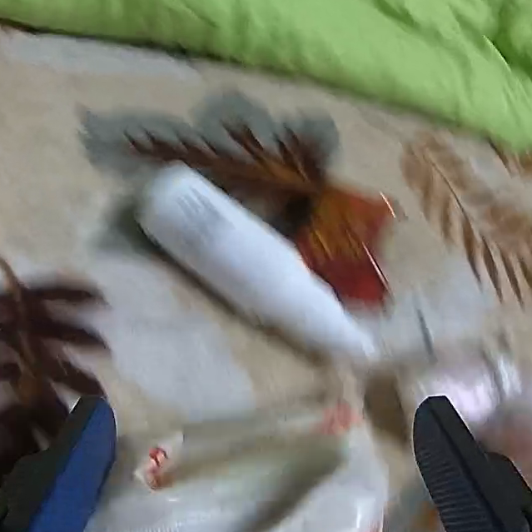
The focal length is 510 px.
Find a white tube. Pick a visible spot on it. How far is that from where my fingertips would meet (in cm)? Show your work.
Where the fingertips would meet: at (265, 402), depth ≈ 13.1 cm
White tube: at (192, 221), depth ≈ 18.3 cm
Forward = object depth - fingertip depth = 18.3 - 13.1 = 5.2 cm
Right of the fingertips ≈ -2.6 cm
Down from the fingertips ≈ -5.2 cm
Distance = √(forward² + right² + down²) = √(5.2² + (-2.6)² + (-5.2)²) = 7.8 cm
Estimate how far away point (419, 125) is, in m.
0.36
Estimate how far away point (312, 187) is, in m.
0.26
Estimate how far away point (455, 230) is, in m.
0.30
